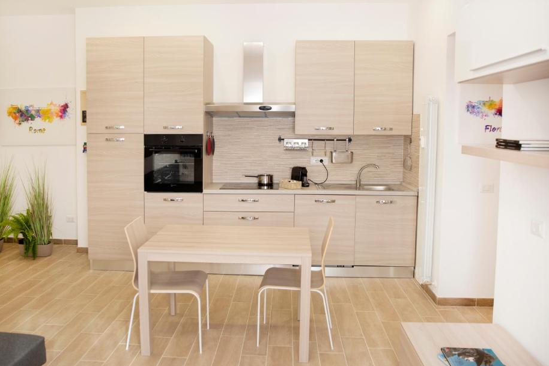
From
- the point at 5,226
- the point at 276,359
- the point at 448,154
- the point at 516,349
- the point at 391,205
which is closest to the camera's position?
the point at 516,349

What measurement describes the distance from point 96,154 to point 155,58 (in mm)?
1159

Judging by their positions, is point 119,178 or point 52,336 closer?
point 52,336

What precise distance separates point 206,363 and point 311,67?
3.07m

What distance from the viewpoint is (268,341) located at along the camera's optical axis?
11.0ft

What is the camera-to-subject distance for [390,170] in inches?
209

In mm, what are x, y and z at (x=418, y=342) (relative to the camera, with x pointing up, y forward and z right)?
(-866, 2590, 786)

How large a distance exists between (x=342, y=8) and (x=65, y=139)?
11.8ft

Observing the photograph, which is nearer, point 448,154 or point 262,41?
point 448,154

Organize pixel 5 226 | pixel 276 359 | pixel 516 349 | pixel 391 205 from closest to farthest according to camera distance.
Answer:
pixel 516 349 → pixel 276 359 → pixel 391 205 → pixel 5 226

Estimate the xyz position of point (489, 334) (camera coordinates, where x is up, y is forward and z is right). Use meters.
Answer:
(-0.86, 2.71, 1.22)

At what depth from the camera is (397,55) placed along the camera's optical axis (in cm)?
482

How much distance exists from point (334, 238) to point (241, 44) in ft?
7.65

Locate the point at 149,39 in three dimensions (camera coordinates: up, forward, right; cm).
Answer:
(144, 473, -125)

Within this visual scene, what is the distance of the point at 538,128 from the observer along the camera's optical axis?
2444 millimetres

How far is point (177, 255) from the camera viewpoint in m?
3.05

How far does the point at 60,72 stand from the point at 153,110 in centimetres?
171

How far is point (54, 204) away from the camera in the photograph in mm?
5842

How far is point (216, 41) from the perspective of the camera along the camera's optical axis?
206 inches

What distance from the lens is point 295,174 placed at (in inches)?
202

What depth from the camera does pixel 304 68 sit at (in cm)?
484

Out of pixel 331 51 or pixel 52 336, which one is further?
pixel 331 51

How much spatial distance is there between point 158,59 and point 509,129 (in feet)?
11.0
